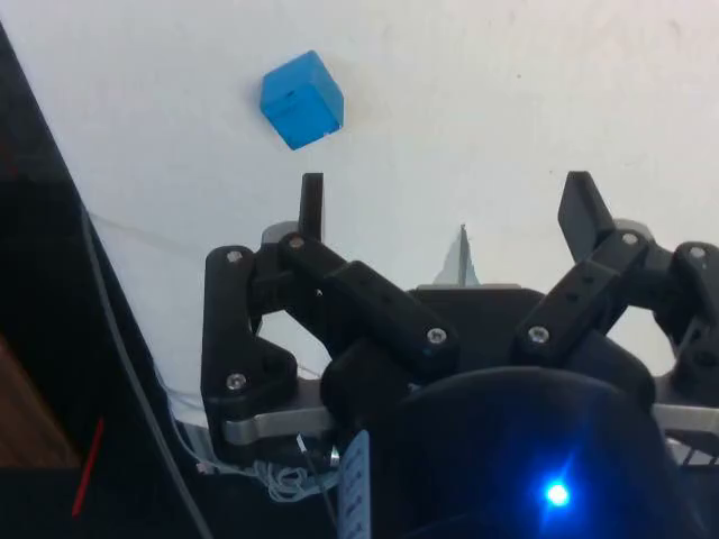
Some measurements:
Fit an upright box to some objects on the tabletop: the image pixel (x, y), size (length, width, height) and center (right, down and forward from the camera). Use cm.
blue cube: [300, 99]; [5.2, 5.1, 5.2]; [-4.5, -14.3, 56.4] cm

